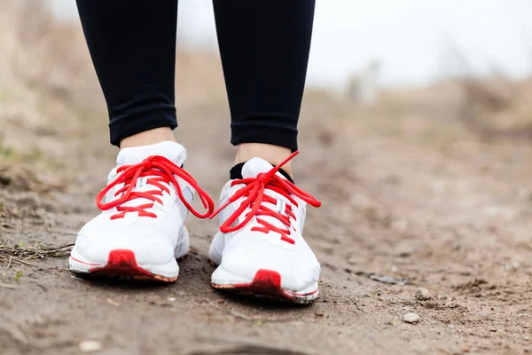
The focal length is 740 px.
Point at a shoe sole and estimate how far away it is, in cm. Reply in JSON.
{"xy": [130, 264], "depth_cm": 67.8}
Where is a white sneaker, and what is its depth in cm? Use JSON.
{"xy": [264, 237], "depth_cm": 73.0}
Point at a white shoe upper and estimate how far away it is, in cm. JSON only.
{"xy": [142, 209], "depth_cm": 72.9}
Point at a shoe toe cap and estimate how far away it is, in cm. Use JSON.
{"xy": [273, 262], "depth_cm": 70.3}
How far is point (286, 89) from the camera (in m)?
0.769
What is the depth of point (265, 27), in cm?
74.9
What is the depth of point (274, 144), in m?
0.776
